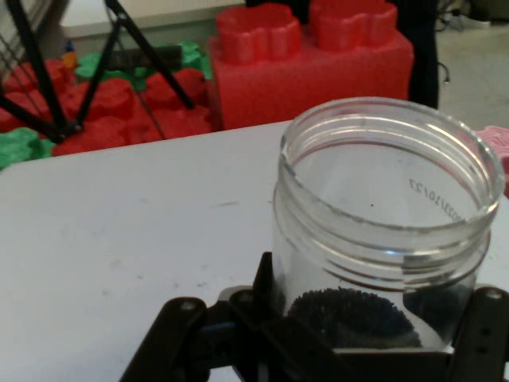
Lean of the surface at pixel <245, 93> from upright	2°
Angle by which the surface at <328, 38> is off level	80°
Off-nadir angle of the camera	52°
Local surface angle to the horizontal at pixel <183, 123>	8°
